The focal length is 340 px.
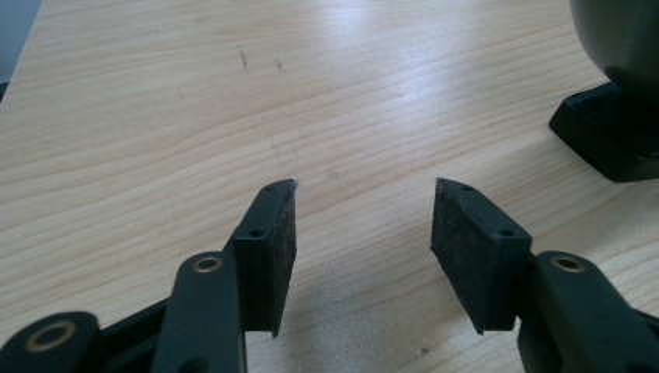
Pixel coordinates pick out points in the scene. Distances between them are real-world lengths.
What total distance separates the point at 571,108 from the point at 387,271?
0.386 feet

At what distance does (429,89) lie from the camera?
0.636 feet

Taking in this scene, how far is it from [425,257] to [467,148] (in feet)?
0.213

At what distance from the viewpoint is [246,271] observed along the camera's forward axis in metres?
0.071

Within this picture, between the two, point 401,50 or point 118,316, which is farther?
point 401,50

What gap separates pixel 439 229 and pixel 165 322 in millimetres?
75

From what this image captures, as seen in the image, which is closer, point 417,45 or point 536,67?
point 536,67

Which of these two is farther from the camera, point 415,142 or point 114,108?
point 114,108

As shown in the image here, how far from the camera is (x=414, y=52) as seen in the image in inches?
8.64

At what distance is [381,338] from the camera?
0.110 metres

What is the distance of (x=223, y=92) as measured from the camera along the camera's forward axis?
0.201 m

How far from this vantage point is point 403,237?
133 mm

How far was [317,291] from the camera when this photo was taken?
0.121 meters

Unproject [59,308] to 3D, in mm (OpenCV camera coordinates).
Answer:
(-98, 45, 121)

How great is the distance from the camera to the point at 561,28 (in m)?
0.231

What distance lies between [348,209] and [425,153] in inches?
1.94

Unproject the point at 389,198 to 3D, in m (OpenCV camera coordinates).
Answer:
(0.026, 0.006, 0.146)
